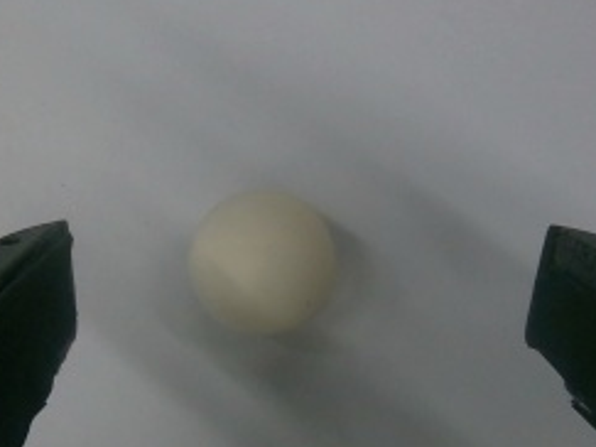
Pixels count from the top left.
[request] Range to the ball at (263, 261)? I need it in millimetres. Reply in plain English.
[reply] The estimated depth of the ball at (263, 261) from the camera is 135 mm.
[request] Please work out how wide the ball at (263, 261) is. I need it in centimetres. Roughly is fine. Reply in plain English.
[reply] The ball at (263, 261) is roughly 4 cm across.
